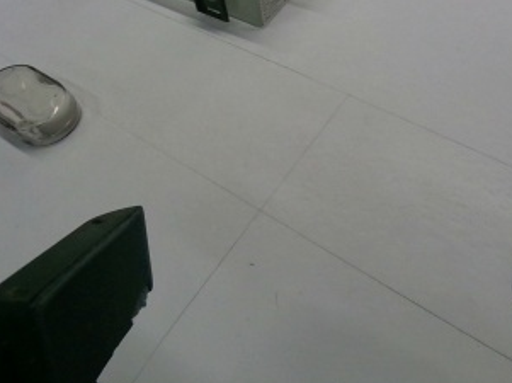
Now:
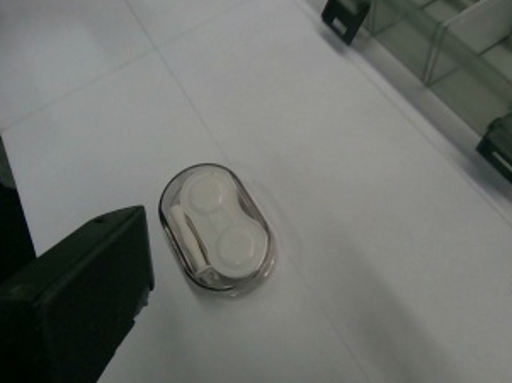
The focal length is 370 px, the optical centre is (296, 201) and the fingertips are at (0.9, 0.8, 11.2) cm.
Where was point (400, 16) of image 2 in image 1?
out of view
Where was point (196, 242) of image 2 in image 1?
[12, 111]
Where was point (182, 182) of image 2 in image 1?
out of view
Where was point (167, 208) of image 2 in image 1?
out of view
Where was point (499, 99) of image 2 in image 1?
out of view
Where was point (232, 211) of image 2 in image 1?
[35, 87]
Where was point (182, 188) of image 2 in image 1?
out of view
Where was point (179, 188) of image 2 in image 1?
out of view
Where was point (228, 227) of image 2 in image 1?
[33, 96]
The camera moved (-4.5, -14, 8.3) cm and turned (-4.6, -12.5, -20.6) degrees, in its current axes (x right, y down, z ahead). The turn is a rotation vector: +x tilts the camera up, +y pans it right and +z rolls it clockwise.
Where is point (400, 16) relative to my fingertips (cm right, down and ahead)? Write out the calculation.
In image 1: out of view, so can't triangulate
Estimated depth ≈ 18.2 cm
Right of the camera = (x − centre x) × depth ÷ focal length = (400 − 296) × 18.2 ÷ 370 = 5.1 cm
Down from the camera = (y − centre y) × depth ÷ focal length = (16 − 201) × 18.2 ÷ 370 = -9.1 cm
Offset = (right, down, depth) − fingertips = (5.1, -9.1, 18.2) − (0.9, 0.8, 11.2) = (4.2, -9.9, 7.0) cm
If I closed now, would that point be between the fingertips? no
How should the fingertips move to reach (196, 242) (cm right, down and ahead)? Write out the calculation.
In image 1: (12, 111)
Lens distortion: small
Without the rotation = (12, 111) rotated by (4.6, 12.5, 20.6) degrees = (164, 19)
Disparity in y = 19 − 242 = -223 px
Pixels from centre = 19 − 201 = -182 px
Depth = (focal length × move down − pixels from centre × move ahead) ÷ disparity = (370 × (-14) − (-182) × 8.3) ÷ (-223) = (-5180 − (-1510.6)) ÷ (-223) = -3669.4 ÷ (-223) = 16.5 cm
Right of the camera = (x − centre x) × depth ÷ focal length = (196 − 296) × 16.5 ÷ 370 = -4.5 cm
Down from the camera = (y − centre y) × depth ÷ focal length = (242 − 201) × 16.5 ÷ 370 = 1.8 cm
Offset = (right, down, depth) − fingertips = (-4.5, 1.8, 16.5) − (0.9, 0.8, 11.2) = (-5.4, 1.0, 5.3) cm
If I closed now, would that point be between the fingertips? no
